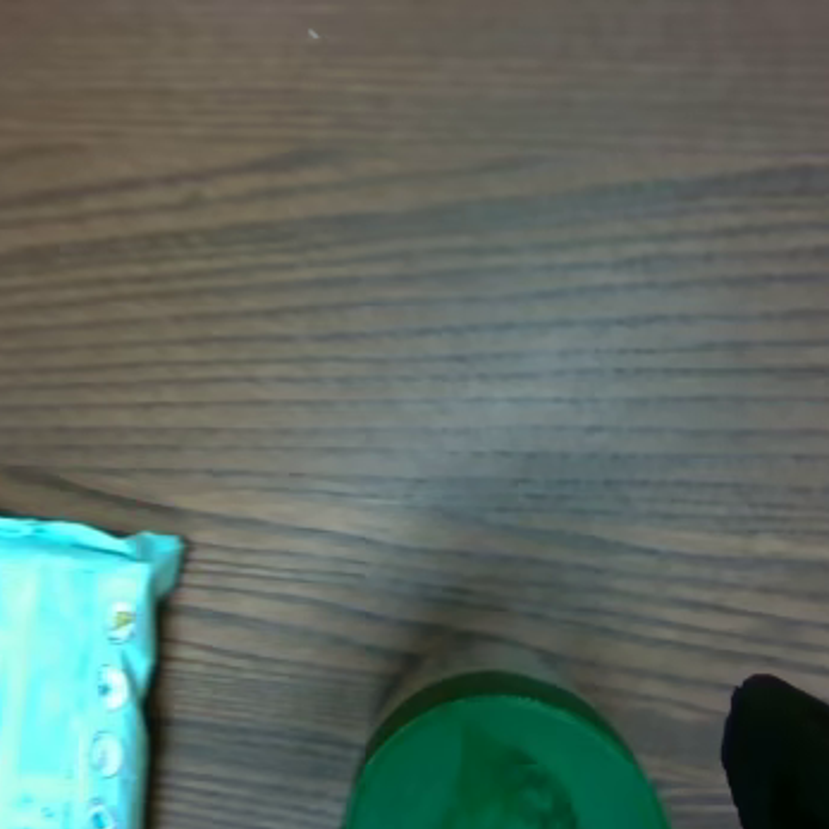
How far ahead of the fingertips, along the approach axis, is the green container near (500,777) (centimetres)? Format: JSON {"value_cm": 3.0}
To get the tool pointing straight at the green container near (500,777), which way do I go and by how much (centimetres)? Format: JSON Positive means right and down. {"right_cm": 2.6, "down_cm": 4.6}
